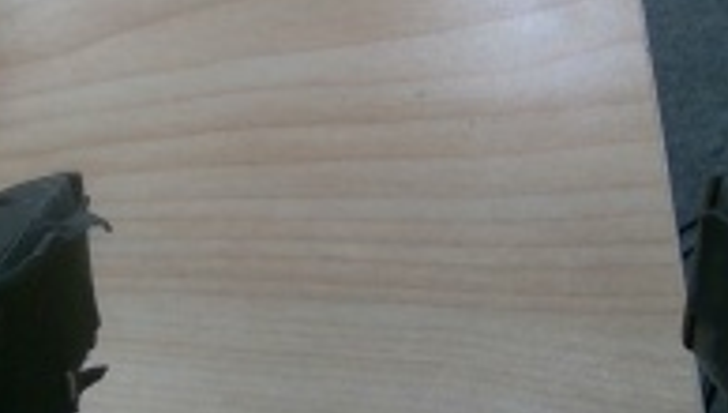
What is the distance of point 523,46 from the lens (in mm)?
171

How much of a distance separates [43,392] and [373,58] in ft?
0.363

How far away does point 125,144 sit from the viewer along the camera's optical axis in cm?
16.5

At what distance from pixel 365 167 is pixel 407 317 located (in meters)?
0.033

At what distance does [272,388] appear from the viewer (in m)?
0.128

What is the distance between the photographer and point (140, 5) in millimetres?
194

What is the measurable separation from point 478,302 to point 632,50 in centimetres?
6.7

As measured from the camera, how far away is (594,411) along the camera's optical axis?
0.121 meters

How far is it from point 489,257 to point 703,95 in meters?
1.084

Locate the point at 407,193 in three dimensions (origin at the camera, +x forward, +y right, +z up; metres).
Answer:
(0.150, 0.008, 0.003)

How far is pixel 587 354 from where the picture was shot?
0.127 metres

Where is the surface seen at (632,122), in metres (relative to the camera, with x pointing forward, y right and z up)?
(0.154, 0.050, 0.016)

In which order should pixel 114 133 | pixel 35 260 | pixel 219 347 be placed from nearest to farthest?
1. pixel 35 260
2. pixel 219 347
3. pixel 114 133

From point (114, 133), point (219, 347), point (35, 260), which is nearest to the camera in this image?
point (35, 260)

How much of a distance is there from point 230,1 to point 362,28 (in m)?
0.034

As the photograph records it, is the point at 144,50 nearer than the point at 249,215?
No

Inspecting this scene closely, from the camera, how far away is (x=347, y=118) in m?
0.163

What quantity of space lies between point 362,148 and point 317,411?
5.4 cm

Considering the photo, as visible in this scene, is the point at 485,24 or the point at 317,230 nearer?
the point at 317,230

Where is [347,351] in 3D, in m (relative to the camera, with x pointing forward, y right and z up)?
(0.131, -0.003, -0.023)

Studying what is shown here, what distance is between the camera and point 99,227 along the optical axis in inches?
5.99

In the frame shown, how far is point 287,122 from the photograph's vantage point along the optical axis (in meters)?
0.164

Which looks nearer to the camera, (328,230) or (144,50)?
(328,230)
